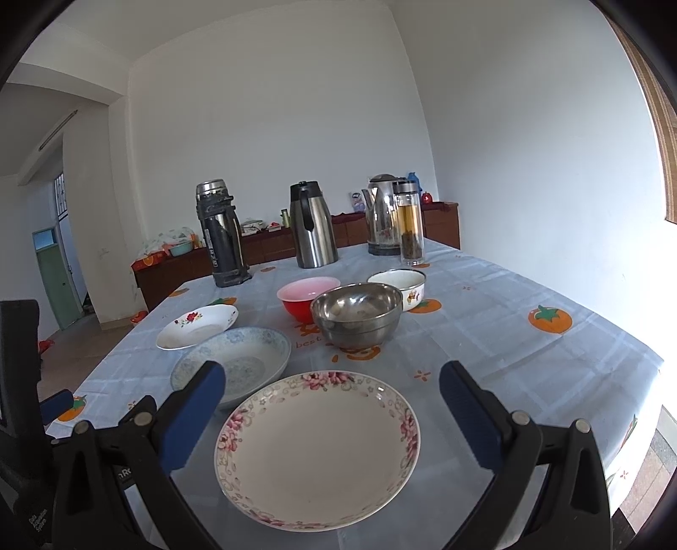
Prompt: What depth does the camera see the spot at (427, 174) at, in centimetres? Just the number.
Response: 265.7

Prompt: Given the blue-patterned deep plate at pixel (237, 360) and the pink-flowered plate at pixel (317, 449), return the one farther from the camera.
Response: blue-patterned deep plate

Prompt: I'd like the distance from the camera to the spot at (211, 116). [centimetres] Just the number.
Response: 224.4

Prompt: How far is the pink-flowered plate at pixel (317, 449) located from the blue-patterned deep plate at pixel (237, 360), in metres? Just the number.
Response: 0.209

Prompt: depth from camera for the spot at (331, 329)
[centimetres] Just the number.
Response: 31.7

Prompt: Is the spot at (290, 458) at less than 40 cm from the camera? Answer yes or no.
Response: yes

